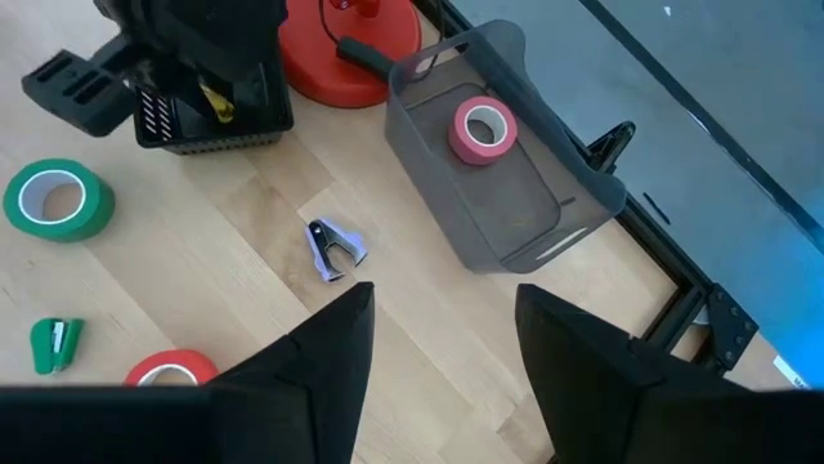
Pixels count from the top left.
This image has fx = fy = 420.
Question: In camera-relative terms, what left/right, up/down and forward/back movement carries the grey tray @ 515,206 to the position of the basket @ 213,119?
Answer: 27.7 centimetres left, 7.4 centimetres up, 5.2 centimetres back.

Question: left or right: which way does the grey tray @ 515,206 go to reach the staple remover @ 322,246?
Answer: Left.

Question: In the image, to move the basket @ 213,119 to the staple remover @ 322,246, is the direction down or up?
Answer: Down.

